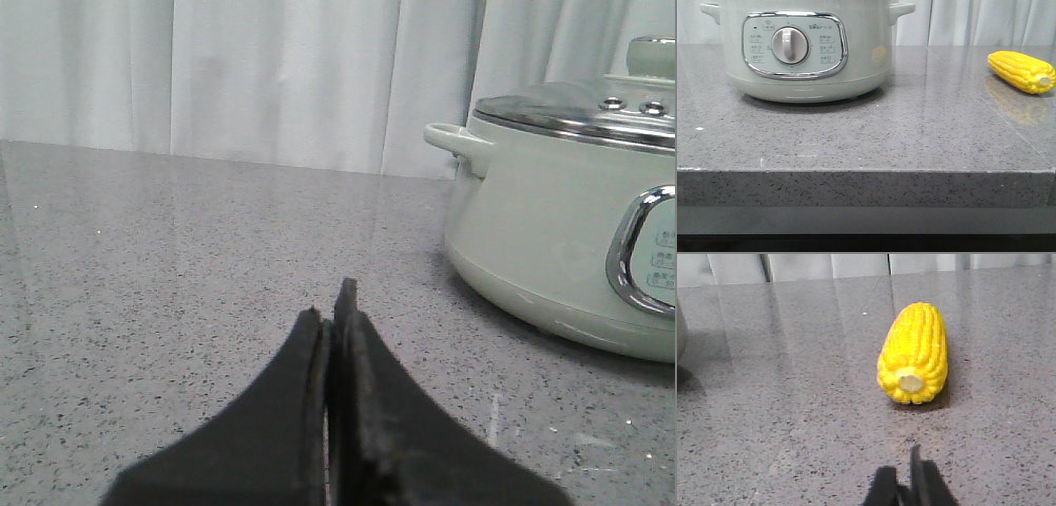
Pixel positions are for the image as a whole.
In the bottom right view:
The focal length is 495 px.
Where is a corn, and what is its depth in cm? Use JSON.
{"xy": [913, 353], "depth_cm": 34.8}
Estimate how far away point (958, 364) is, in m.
0.43
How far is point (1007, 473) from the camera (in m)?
0.28
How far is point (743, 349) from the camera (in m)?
0.52
